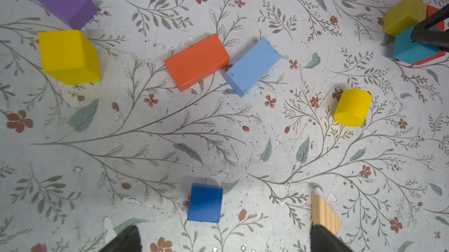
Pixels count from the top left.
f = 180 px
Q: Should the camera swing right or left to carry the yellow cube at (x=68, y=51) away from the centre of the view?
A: Right.
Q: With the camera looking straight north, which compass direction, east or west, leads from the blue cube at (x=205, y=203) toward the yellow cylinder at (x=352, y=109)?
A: East.
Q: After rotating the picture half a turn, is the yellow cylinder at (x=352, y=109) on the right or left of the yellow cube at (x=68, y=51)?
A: Left.
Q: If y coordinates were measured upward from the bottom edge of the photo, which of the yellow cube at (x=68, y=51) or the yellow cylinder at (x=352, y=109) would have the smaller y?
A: The yellow cylinder.
